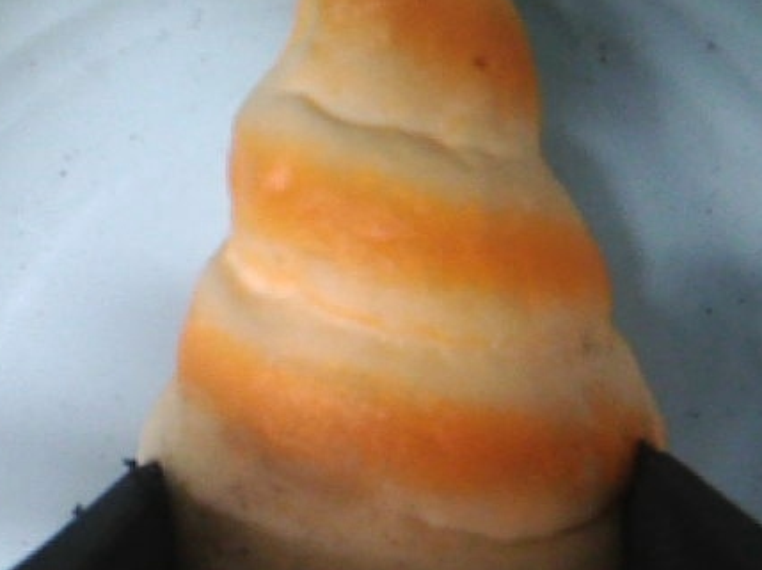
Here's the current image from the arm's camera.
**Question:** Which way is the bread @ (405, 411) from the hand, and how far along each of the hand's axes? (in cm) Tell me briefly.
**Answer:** 0.1 centimetres left, 2.4 centimetres up and 1.4 centimetres back, gripper frame.

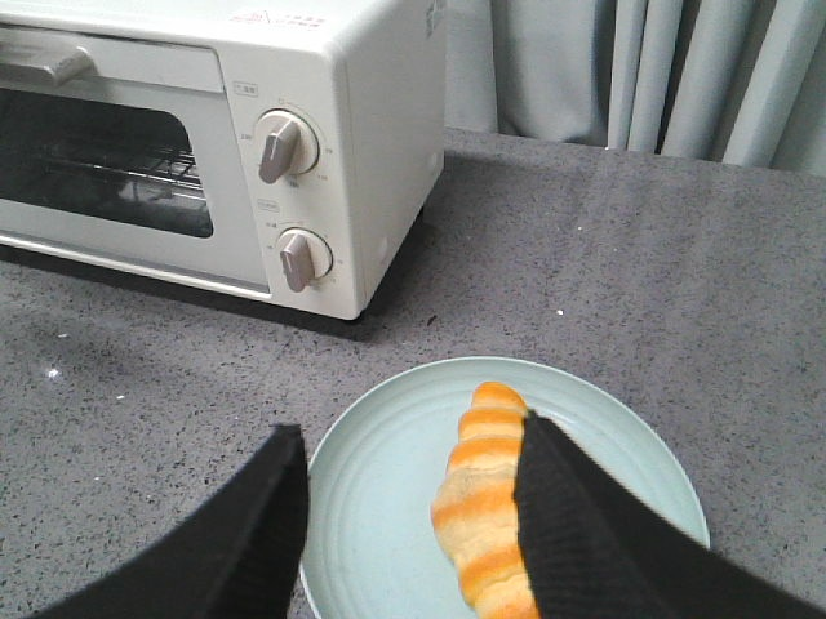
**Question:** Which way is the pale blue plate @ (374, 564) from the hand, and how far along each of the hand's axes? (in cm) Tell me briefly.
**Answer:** 2.0 centimetres left, 16.3 centimetres down and 14.8 centimetres forward, gripper frame.

